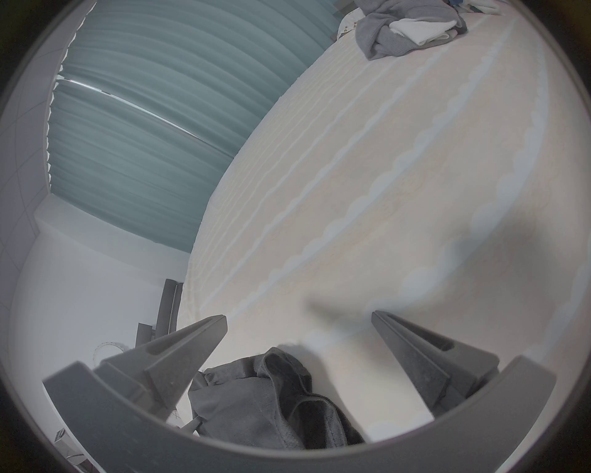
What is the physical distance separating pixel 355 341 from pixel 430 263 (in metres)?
0.07

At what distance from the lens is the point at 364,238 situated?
114mm

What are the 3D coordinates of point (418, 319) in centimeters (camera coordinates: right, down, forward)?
(6.8, 4.6, 6.9)

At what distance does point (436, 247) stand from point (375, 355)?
0.244ft

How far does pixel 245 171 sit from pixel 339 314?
55.0 cm

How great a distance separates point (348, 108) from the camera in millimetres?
193

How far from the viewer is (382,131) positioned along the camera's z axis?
133 millimetres

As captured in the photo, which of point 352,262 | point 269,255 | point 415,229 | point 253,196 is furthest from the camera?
point 253,196

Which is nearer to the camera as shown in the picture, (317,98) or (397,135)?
(397,135)

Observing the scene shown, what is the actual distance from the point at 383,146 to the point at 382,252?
0.10 meters

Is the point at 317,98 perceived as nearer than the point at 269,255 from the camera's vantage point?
No

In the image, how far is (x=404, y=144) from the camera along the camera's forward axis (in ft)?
0.36

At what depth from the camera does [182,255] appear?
2050 millimetres

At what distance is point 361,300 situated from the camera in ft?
0.33

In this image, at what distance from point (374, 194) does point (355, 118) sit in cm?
13.1

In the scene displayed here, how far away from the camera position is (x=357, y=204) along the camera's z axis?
0.13 meters

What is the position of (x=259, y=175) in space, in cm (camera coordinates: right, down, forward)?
(-8.9, -15.0, 37.2)

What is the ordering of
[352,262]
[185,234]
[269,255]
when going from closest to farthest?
[352,262]
[269,255]
[185,234]

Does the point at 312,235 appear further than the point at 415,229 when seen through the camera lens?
Yes

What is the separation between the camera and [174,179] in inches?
52.53

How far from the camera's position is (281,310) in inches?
5.99

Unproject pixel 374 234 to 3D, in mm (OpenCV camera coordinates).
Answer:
(58, -1, 109)

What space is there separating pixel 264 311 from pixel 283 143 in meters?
0.34
